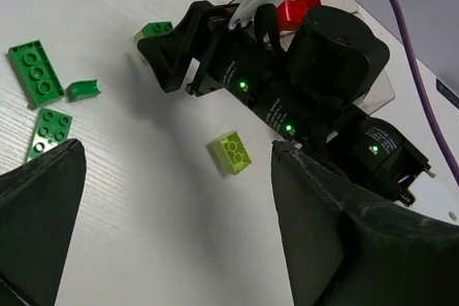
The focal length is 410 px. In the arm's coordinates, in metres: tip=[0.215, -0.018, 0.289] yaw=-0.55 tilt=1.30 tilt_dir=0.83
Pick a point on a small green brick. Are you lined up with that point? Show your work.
Small green brick: pixel (30, 63)
Where the gripper would land if lowered straight down: (10, 209)
Error right in the image ≈ -0.005 m (as if seen from straight overhead; perspective puts the point's pixel right of the landing spot)
Error up in the image ≈ 0.140 m
Image right, in the arm's axes = (cos(yaw), sin(yaw)) = (cos(-0.55), sin(-0.55)) = (0.853, -0.523)
Image up, in the arm's axes = (-sin(yaw), cos(yaw)) = (0.523, 0.853)
Move = error right * image right + error up * image up = -0.005 * (0.853, -0.523) + 0.140 * (0.523, 0.853) = (0.069, 0.122) m
New position = tip + move = (0.215, -0.018) + (0.069, 0.122) = (0.284, 0.104) m
Distance to move = sqrt(0.069^2 + 0.122^2) = 0.140 m
Lined up (within 0.02 m)? 0.140 >= 0.02, so no
